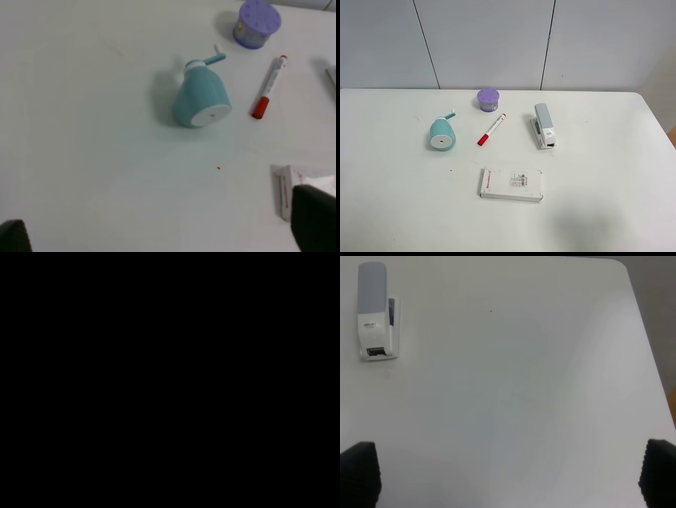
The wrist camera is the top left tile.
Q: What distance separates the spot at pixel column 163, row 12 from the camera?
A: 56.5 cm.
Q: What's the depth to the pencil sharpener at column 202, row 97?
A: 39.1 cm.
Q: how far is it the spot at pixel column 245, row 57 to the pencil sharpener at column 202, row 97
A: 20.1 cm.
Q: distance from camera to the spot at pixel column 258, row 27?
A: 52.5 cm.
